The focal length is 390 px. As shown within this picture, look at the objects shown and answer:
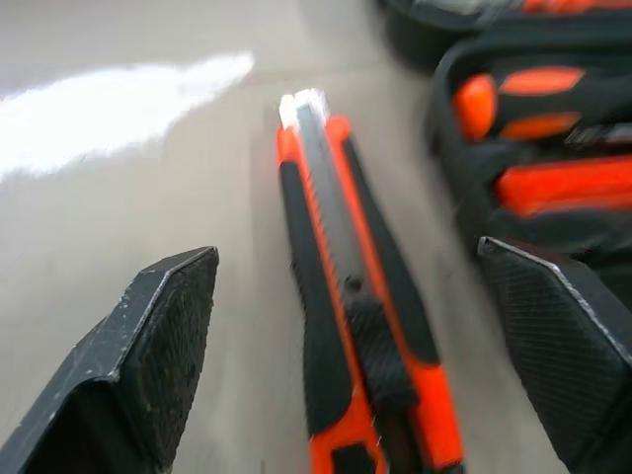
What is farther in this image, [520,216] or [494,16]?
[494,16]

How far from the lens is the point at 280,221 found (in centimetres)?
12.7

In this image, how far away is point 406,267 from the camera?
0.113 meters

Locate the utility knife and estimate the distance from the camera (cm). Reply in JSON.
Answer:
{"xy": [352, 305], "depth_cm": 10.7}

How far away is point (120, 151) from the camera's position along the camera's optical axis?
5.45 inches

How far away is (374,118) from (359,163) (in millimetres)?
27

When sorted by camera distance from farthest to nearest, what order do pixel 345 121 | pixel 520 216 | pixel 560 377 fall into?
1. pixel 345 121
2. pixel 520 216
3. pixel 560 377

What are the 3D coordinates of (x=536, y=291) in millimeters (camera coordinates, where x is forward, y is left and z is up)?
(75, -42, -11)

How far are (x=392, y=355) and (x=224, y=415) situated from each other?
44 mm

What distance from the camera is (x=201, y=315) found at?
91mm

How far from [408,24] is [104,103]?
0.128m

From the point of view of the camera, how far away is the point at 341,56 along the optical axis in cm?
16.9

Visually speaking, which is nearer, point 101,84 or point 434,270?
point 434,270

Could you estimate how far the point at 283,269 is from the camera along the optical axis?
0.389ft

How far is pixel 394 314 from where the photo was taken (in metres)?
0.105

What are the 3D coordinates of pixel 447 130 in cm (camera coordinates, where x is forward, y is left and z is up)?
(13.6, -4.6, 3.7)

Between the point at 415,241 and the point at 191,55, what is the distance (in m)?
0.122

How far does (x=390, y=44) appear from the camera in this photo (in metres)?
0.174
